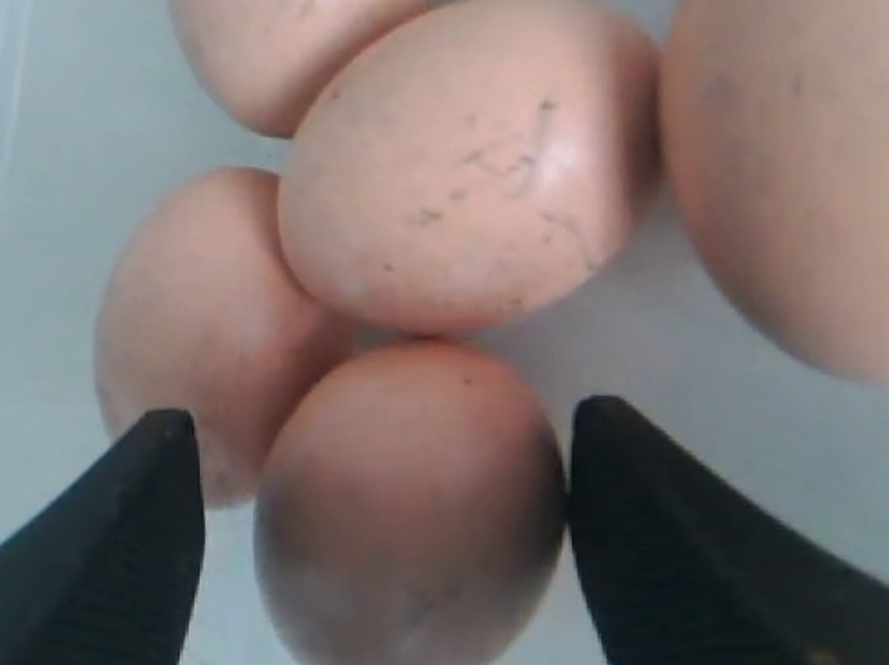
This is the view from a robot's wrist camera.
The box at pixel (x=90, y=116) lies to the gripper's left.
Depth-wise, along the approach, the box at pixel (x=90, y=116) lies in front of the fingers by 11.4 cm.
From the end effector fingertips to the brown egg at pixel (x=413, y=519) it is 1.5 cm.
